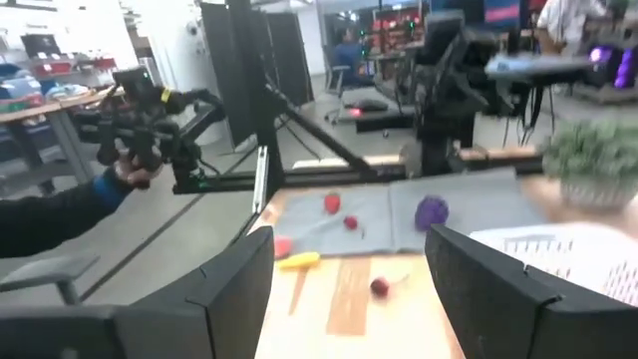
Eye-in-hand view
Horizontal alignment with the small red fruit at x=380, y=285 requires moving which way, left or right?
right

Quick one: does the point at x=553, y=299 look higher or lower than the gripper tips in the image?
lower

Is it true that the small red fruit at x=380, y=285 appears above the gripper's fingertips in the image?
no

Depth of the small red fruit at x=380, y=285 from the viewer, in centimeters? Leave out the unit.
40.5

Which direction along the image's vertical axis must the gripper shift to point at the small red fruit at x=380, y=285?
down

